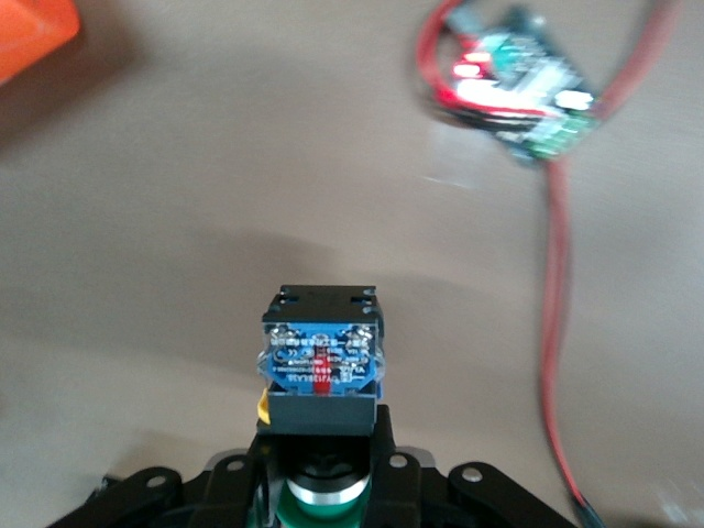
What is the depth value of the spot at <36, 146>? approx. 170 mm
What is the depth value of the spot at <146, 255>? approx. 187 mm
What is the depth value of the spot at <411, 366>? approx. 208 mm
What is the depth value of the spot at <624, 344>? approx. 205 mm
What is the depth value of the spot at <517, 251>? approx. 188 mm
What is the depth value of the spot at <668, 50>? approx. 159 mm
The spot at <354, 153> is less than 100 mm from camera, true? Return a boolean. false
